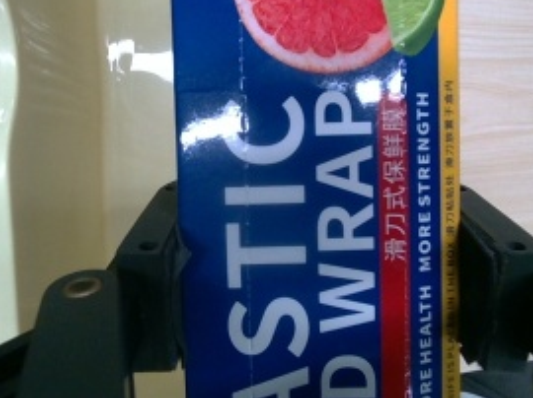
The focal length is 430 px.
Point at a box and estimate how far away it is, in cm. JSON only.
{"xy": [316, 28], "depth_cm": 8.0}
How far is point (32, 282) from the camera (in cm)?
19.1
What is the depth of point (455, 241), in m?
0.082
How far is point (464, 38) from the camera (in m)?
0.366
